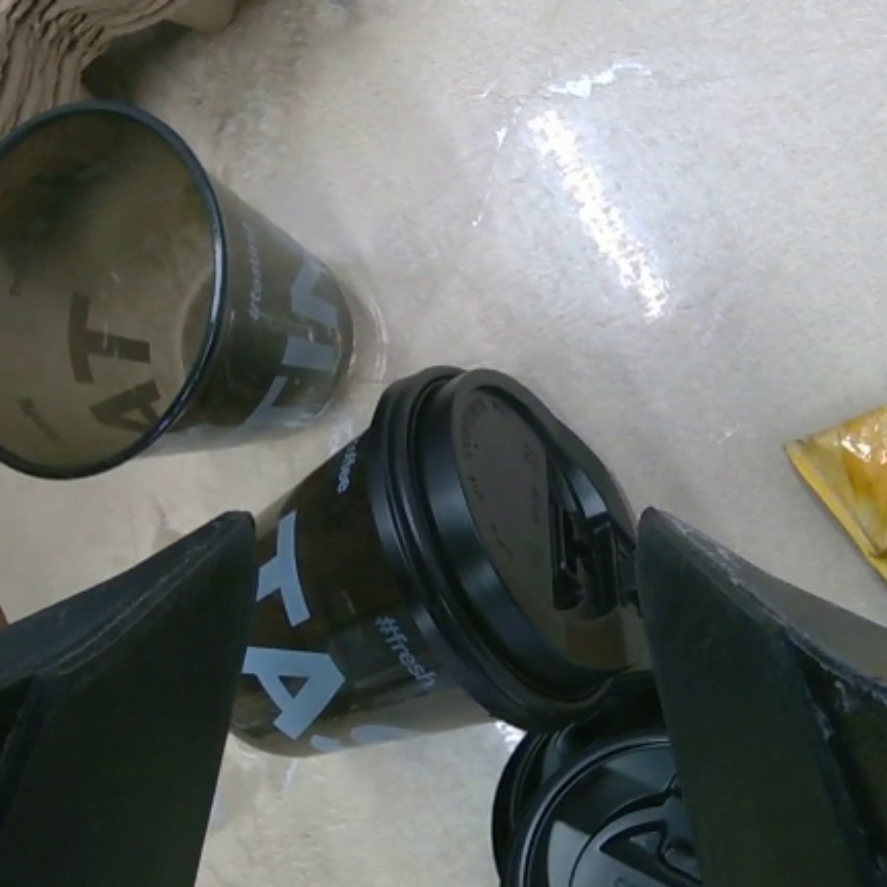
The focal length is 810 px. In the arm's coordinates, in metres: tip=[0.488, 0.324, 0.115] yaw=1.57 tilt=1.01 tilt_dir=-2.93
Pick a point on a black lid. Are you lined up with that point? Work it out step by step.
Black lid: at (510, 520)
Where the gripper would land if it went straight down: (461, 527)
Offset right in the picture ~ 0.007 m
Offset up in the picture ~ 0.001 m
Picture right, in the arm's axes = (cos(yaw), sin(yaw)) = (cos(1.57), sin(1.57)) = (0.001, 1.000)
Picture up, in the arm's axes = (-sin(yaw), cos(yaw)) = (-1.000, 0.001)
Move = offset right * picture right + offset up * picture up = 0.007 * (0.001, 1.000) + 0.001 * (-1.000, 0.001) = (-0.001, 0.007) m
Goal = tip + move = (0.488, 0.324) + (-0.001, 0.007) = (0.487, 0.331) m
Length of the move = sqrt((-0.001)**2 + 0.007**2) = 0.007 m
Lined up (within 0.02 m)? 0.007 < 0.02, so yes
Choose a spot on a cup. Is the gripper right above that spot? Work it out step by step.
Cup: at (118, 306)
Where the gripper would land if it went straight down: (461, 527)
Offset right in the picture ~ -0.124 m
Offset up in the picture ~ 0.066 m
Picture right, in the arm's axes = (cos(yaw), sin(yaw)) = (cos(1.57), sin(1.57)) = (0.001, 1.000)
Picture up, in the arm's axes = (-sin(yaw), cos(yaw)) = (-1.000, 0.001)
Move = offset right * picture right + offset up * picture up = -0.124 * (0.001, 1.000) + 0.066 * (-1.000, 0.001) = (-0.066, -0.124) m
Goal = tip + move = (0.488, 0.324) + (-0.066, -0.124) = (0.422, 0.200) m
Length of the move = sqrt((-0.066)**2 + (-0.124)**2) = 0.140 m
Lined up (within 0.02 m)? 0.140 >= 0.02, so no
